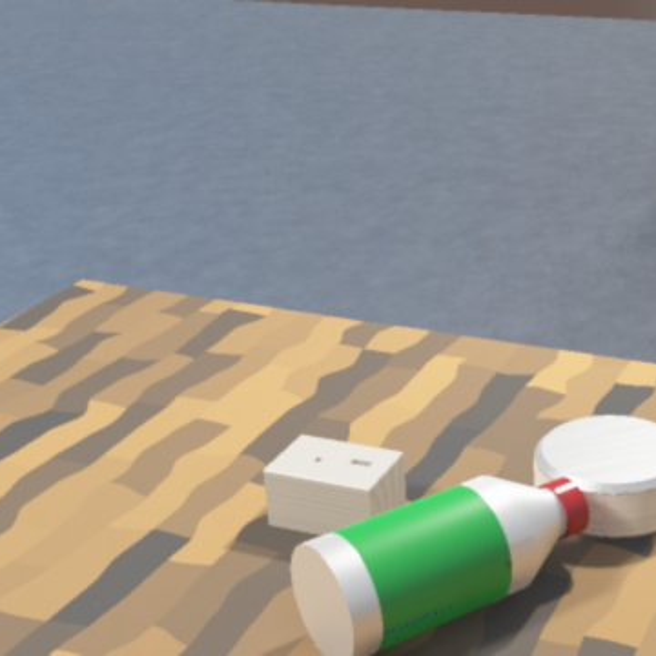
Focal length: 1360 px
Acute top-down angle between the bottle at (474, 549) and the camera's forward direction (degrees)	63
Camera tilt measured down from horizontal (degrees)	23
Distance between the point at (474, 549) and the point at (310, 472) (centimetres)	13
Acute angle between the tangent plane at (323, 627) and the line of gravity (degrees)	0
